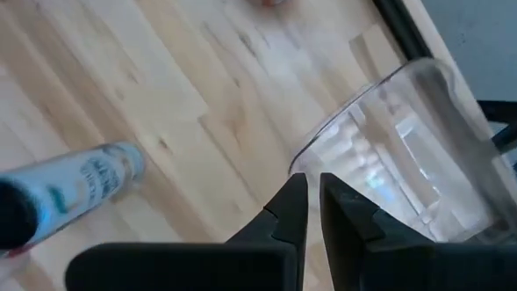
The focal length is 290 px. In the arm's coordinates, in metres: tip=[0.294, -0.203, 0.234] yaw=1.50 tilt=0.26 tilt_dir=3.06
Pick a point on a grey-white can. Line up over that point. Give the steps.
Grey-white can: pixel (53, 189)
Spot straight below the gripper: (293, 132)
Gap right in the picture: about -0.186 m
Gap up in the picture: about -0.031 m
Picture right, in the arm's axes = (cos(yaw), sin(yaw)) = (cos(1.50), sin(1.50)) = (0.071, 0.997)
Picture up, in the arm's axes = (-sin(yaw), cos(yaw)) = (-0.997, 0.071)
Move = gap right * picture right + gap up * picture up = -0.186 * (0.071, 0.997) + (-0.031) * (-0.997, 0.071) = (0.018, -0.188) m
Goal = tip + move = (0.294, -0.203) + (0.018, -0.188) = (0.312, -0.391) m
Length of the move = sqrt(0.018^2 + (-0.188)^2) = 0.189 m
Lined up before moving (within 0.02 m)? 0.189 >= 0.02, so no
